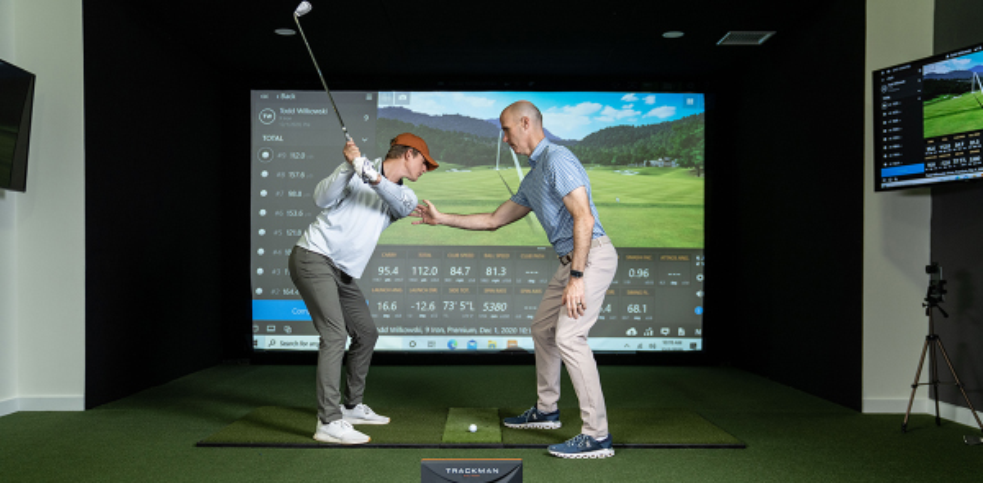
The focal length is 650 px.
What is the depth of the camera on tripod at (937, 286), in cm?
333.1
